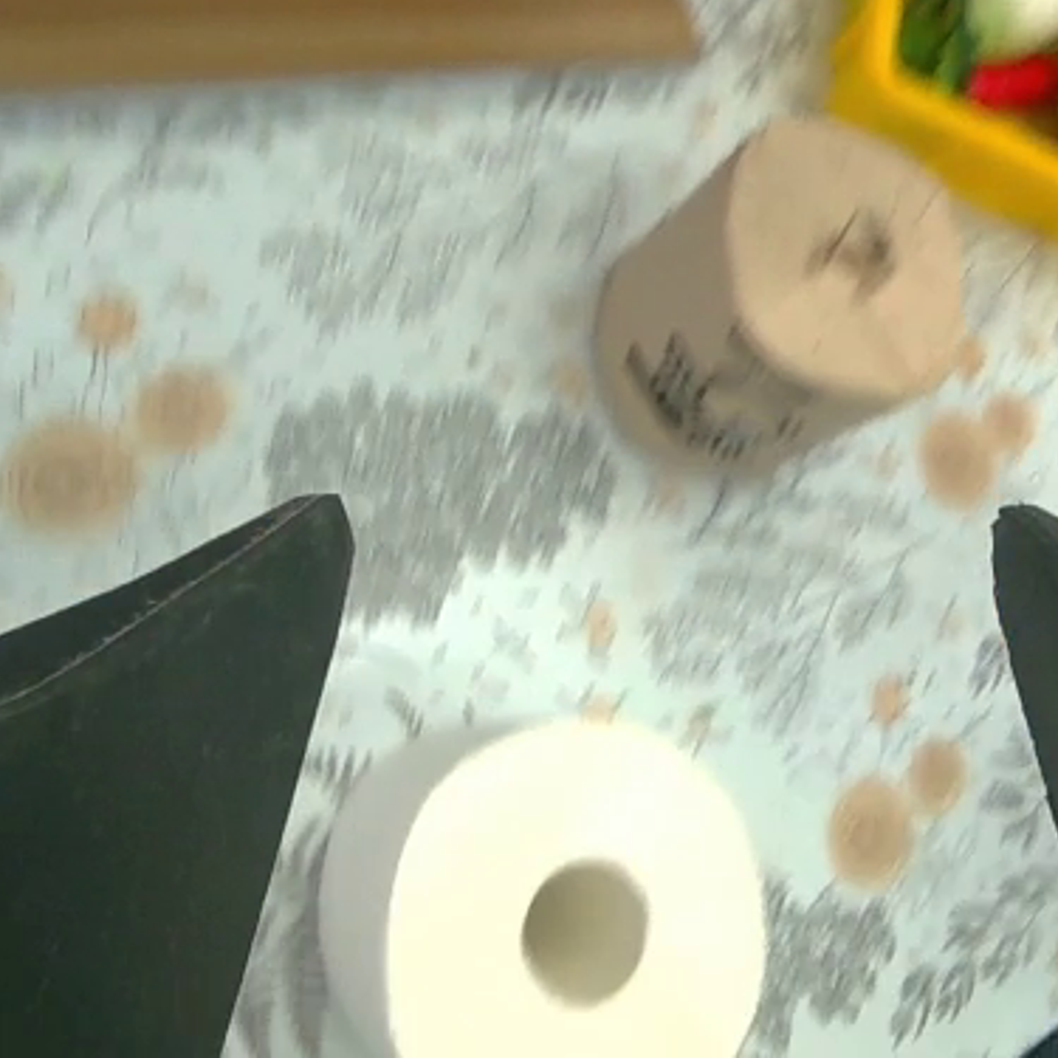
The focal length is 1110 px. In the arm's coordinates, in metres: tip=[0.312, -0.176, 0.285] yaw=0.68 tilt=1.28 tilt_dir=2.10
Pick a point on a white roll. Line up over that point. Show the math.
White roll: at (545, 918)
Going straight down, the gripper lands at: (314, 693)
Offset right in the image ≈ 0.052 m
Offset up in the image ≈ -0.064 m
Image right, in the arm's axes = (cos(yaw), sin(yaw)) = (cos(0.68), sin(0.68)) = (0.778, 0.629)
Image up, in the arm's axes = (-sin(yaw), cos(yaw)) = (-0.629, 0.778)
Move = offset right × image right + offset up × image up = 0.052 × (0.778, 0.629) + (-0.064) × (-0.629, 0.778) = (0.081, -0.017) m
Goal = tip + move = (0.312, -0.176) + (0.081, -0.017) = (0.393, -0.193) m
Length of the move = √(0.081² + (-0.017)²) = 0.083 m
Lined up already (within 0.02 m)? 0.083 ≥ 0.02, so no
